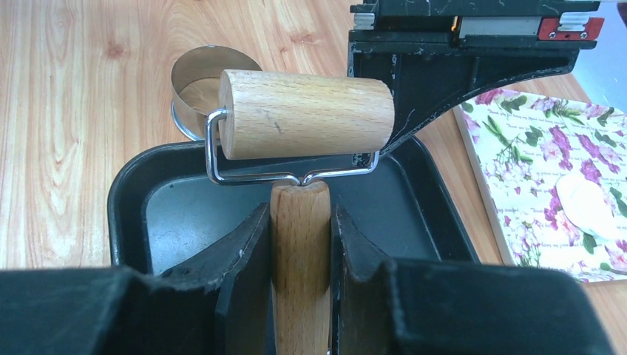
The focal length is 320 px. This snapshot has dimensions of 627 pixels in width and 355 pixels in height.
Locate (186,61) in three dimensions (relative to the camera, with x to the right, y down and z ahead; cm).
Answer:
(-9.0, -8.3, 23.1)

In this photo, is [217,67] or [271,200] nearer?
[271,200]

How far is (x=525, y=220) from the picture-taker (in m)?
0.304

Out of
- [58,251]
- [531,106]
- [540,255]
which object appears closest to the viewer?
[58,251]

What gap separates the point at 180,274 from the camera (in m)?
0.073

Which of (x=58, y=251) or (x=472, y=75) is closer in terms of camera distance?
(x=472, y=75)

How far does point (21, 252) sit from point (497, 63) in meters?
0.266

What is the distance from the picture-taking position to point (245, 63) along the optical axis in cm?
24.5

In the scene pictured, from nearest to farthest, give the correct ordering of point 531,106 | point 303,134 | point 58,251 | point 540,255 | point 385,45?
point 303,134 < point 385,45 < point 58,251 < point 540,255 < point 531,106

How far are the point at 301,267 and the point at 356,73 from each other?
10.6cm

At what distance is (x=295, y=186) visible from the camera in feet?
0.392

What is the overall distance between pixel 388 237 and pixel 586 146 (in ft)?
1.054

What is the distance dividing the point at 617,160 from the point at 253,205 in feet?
1.521

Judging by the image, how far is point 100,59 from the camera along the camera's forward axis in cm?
23.9

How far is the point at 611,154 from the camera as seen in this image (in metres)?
0.398

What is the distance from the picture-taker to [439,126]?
32.7 centimetres

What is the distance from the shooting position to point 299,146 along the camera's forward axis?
0.105m

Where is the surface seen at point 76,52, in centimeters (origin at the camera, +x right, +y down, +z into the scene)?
(-17.5, -9.2, 23.5)

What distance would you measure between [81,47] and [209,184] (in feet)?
0.481

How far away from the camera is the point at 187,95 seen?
249 millimetres

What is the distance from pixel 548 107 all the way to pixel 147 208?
1.509ft

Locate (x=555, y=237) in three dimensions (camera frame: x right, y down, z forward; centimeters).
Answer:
(24.0, 6.0, 30.6)

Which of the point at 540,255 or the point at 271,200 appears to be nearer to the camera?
the point at 271,200
